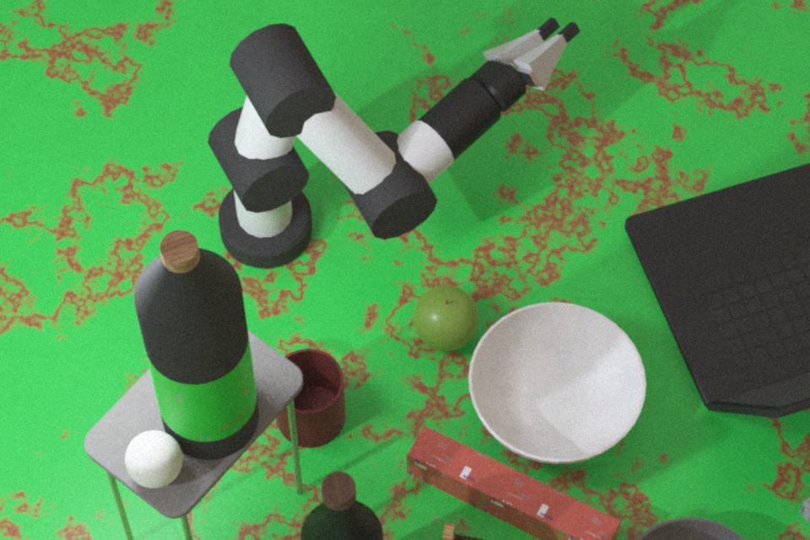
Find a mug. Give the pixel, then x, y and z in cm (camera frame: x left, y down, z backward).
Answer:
(316, 400), at (9.2, 13.7, -218.0)

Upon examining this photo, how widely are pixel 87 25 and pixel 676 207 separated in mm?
713

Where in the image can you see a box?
[504,491]

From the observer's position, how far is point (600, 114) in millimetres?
2358

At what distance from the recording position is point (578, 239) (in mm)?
2279

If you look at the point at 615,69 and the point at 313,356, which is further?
the point at 615,69

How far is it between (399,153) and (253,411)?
40.4 centimetres

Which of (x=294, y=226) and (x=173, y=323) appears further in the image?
(x=294, y=226)

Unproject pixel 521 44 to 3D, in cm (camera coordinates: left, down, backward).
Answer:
(-12.4, -24.2, -223.0)

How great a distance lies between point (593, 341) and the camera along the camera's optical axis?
2.188 meters

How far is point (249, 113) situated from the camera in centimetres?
207.5

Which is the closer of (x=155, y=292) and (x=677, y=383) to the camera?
(x=155, y=292)

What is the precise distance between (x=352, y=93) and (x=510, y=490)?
53.7 cm

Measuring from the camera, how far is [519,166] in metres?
2.325

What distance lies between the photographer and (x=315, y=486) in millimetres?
2137

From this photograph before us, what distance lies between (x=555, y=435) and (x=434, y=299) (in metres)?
0.189

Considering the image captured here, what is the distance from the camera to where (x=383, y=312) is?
223.5 centimetres

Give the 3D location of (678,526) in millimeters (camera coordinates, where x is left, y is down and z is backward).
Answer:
(-273, 255, -2075)

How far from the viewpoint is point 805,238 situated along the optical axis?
2266mm
